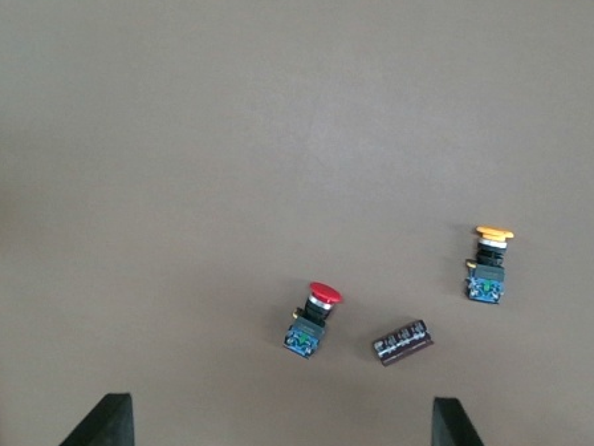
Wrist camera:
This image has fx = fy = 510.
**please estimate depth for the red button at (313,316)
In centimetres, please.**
~56.9cm.

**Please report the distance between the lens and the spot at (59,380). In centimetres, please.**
~63.1cm.

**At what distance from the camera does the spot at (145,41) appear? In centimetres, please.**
~60.2cm.

